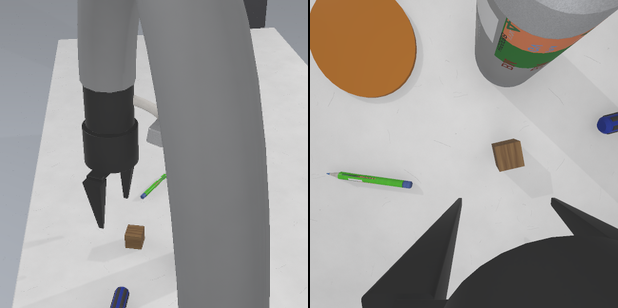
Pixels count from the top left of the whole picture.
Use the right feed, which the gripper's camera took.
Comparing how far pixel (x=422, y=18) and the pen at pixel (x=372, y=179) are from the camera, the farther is the pen at pixel (x=372, y=179).
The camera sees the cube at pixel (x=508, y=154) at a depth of 15 cm.
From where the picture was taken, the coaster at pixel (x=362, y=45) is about 16 cm away.
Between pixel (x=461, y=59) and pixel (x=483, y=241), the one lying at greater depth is pixel (x=483, y=241).
